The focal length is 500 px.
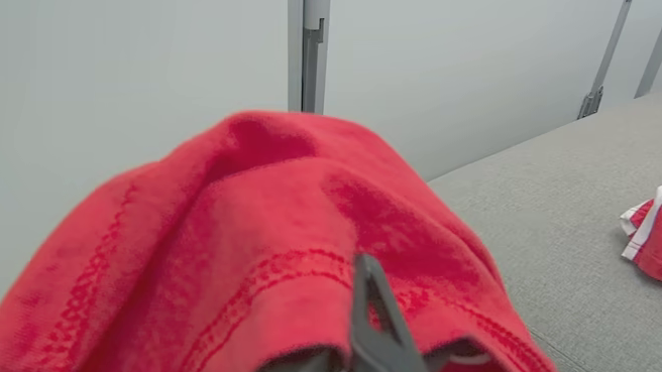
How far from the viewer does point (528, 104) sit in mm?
1261

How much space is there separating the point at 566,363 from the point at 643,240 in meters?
0.156

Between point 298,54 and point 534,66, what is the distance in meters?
0.717

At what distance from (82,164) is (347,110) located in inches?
16.33

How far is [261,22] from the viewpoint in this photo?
657 mm

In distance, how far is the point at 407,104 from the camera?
93.2 cm

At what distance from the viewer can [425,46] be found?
89.6cm

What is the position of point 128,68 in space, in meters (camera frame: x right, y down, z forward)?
(-0.222, -0.129, 0.564)

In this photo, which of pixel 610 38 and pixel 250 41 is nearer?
pixel 250 41

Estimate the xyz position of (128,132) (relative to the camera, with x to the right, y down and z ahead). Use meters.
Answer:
(-0.235, -0.061, 0.591)

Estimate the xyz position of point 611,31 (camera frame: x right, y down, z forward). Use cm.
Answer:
(79.7, -44.0, 140.5)

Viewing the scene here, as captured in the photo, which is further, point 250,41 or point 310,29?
point 310,29

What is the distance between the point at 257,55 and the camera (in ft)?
2.203

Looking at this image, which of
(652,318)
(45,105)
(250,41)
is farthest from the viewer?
(250,41)

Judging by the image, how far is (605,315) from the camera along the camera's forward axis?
422 millimetres

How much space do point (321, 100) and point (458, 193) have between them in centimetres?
27.8

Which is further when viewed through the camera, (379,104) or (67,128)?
(379,104)

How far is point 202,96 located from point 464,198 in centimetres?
35.1

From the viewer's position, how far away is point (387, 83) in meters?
0.869

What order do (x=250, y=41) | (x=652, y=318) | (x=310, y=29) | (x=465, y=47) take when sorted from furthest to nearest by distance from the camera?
1. (x=465, y=47)
2. (x=310, y=29)
3. (x=250, y=41)
4. (x=652, y=318)

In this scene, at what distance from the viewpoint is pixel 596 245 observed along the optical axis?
49.9cm

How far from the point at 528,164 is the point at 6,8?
0.615m

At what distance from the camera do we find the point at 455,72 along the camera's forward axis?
0.988m
